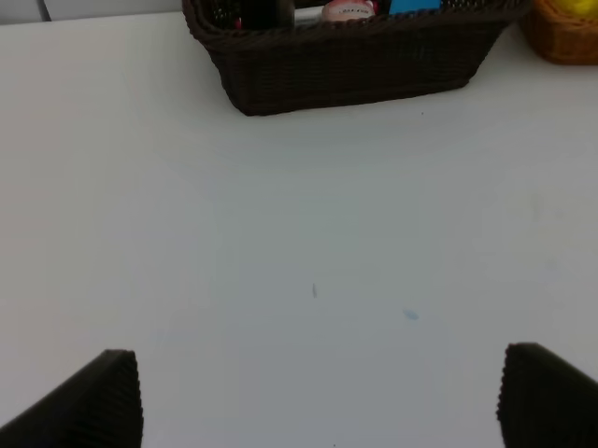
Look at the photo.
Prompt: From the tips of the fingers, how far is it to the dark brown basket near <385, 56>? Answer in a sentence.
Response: The straight-line distance between the gripper tips and the dark brown basket near <385, 56> is 405 mm.

